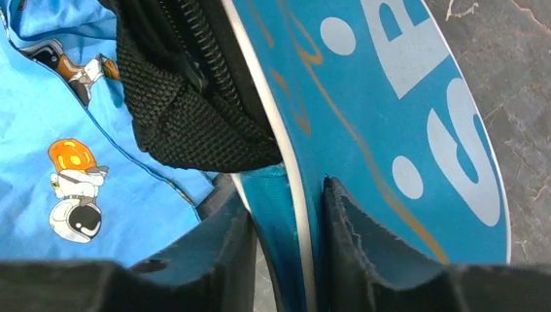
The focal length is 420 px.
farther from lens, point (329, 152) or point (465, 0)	Point (465, 0)
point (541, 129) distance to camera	302 millimeters
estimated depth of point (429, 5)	292 millimeters
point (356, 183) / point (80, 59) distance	235 millimeters
